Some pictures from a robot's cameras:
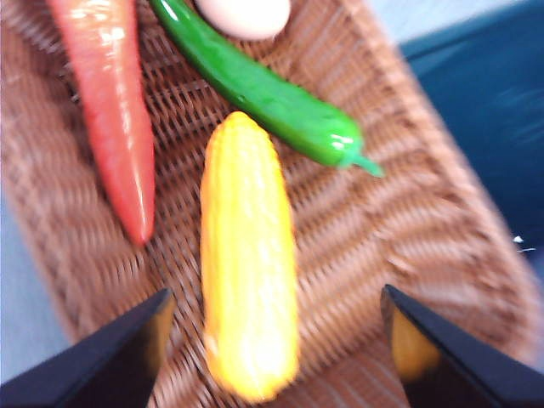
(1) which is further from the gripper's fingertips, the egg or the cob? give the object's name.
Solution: The egg.
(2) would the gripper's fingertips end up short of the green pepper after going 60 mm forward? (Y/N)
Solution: Y.
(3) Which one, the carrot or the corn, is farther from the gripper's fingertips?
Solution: The carrot.
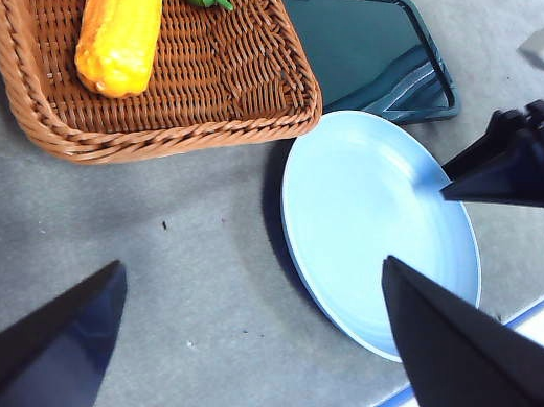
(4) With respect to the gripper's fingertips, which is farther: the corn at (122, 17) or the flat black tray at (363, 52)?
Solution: The flat black tray.
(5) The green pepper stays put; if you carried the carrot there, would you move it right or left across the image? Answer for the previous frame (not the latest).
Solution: Right.
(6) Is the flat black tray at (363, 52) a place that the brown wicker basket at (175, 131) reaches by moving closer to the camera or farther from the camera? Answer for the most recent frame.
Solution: Farther.
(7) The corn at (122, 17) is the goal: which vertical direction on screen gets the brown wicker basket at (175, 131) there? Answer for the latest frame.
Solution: Up.
